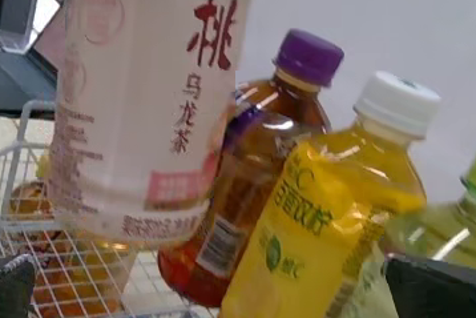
the white cap at pixel (391,100) width (real): 20 millimetres
sensor-to-white cap at pixel (391,100) distance: 205 millimetres
depth of the orange bottle at pixel (279,109): 257 millimetres
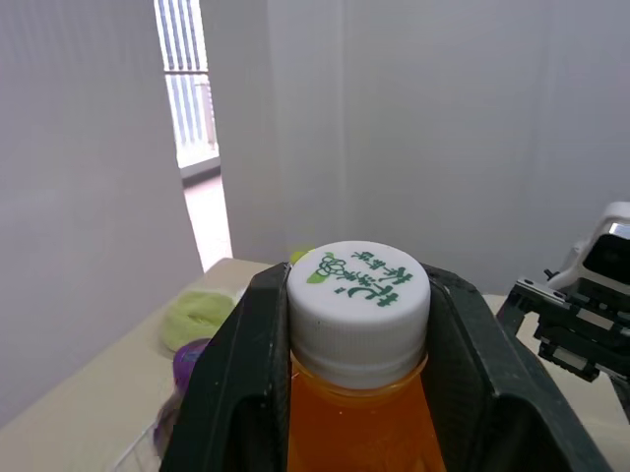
sensor-to-white cap at pixel (359,294) distance: 77 millimetres
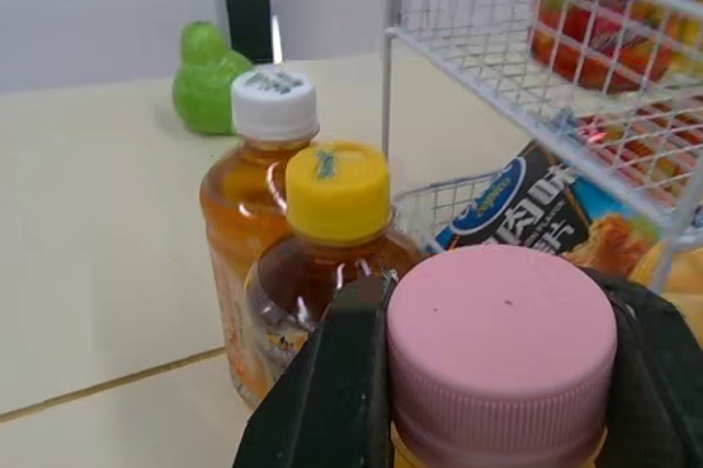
sensor-to-white cap at pixel (273,100) distance: 202 millimetres
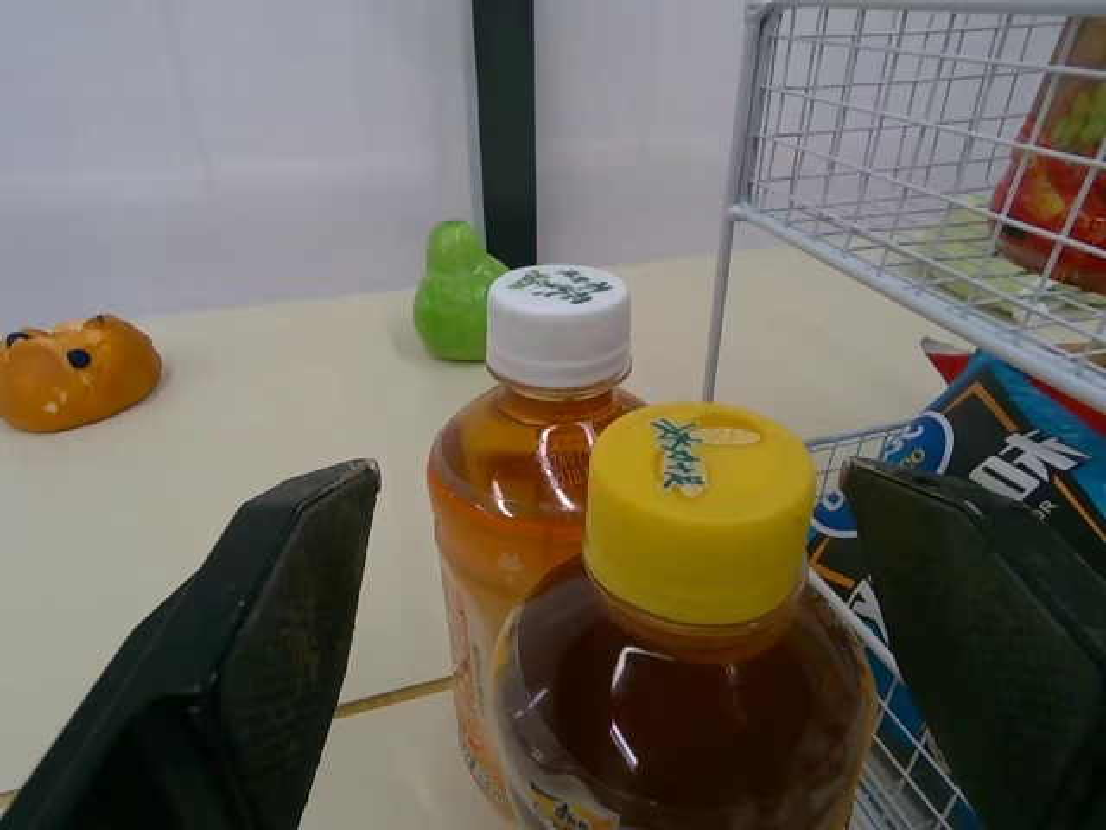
sensor-to-green pear at pixel (451,298) distance: 424 millimetres
